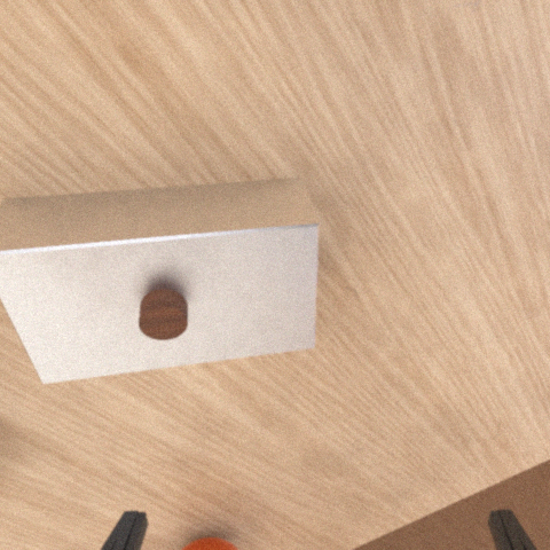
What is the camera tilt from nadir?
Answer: approximately 41 degrees
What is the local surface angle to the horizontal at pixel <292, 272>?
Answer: approximately 0 degrees
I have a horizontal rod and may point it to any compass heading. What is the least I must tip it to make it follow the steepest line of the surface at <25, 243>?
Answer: approximately 89 degrees
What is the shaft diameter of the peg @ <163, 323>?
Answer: approximately 1 centimeter
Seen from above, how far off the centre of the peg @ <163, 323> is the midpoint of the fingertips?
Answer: approximately 4 centimeters
